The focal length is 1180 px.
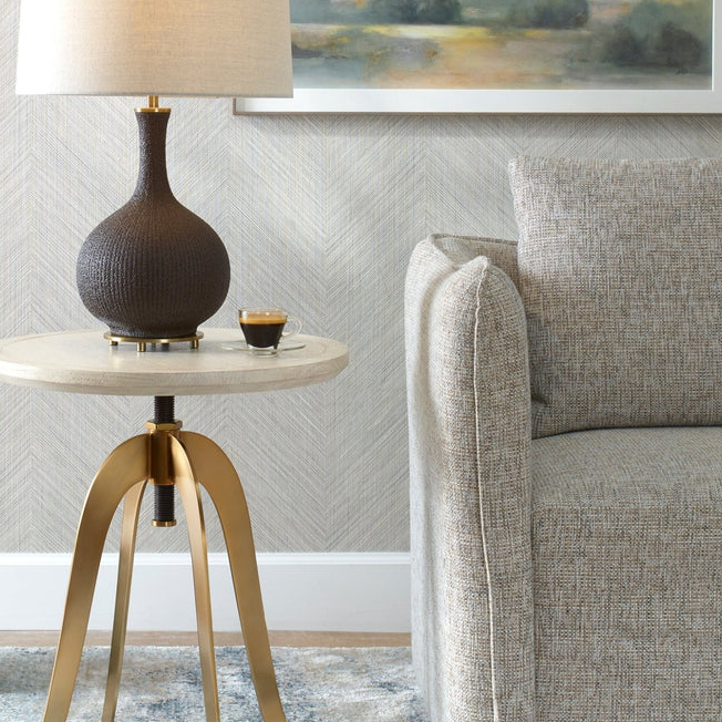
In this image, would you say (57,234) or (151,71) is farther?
(57,234)

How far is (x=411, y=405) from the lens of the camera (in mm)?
1977

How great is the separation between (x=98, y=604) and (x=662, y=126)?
1.53 meters

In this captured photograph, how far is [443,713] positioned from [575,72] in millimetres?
1340

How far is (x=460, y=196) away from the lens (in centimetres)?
242

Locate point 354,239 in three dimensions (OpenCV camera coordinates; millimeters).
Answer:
(-13, -249, 2423)

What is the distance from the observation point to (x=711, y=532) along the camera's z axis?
155 centimetres

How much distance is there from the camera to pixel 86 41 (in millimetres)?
1627

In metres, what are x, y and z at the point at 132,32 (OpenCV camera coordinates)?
(-0.31, -0.45, 1.62)

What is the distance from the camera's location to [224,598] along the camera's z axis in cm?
246

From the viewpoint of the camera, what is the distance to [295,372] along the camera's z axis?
5.41 feet

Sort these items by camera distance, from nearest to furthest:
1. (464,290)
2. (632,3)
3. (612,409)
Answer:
1. (464,290)
2. (612,409)
3. (632,3)

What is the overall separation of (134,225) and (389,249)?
0.80 meters

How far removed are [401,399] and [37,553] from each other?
0.83 meters

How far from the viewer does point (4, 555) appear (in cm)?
246

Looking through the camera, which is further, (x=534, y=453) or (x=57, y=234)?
(x=57, y=234)

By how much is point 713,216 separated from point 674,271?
0.12 m

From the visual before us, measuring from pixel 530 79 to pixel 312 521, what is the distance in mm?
1012

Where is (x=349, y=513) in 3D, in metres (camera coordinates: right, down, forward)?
(-0.02, 0.32, 2.47)

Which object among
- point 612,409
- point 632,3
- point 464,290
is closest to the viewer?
point 464,290

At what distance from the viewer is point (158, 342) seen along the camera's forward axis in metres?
1.79

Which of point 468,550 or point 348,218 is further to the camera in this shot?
point 348,218

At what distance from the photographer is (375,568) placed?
247 cm
